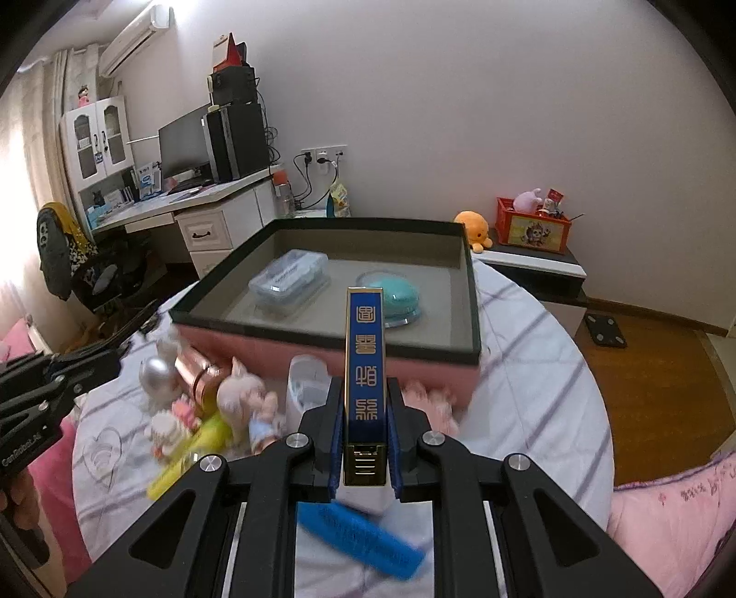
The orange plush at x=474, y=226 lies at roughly 1011 mm from the camera.
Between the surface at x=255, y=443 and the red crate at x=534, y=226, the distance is 1239 mm.
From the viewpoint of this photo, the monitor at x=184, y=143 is 1172 mm away.
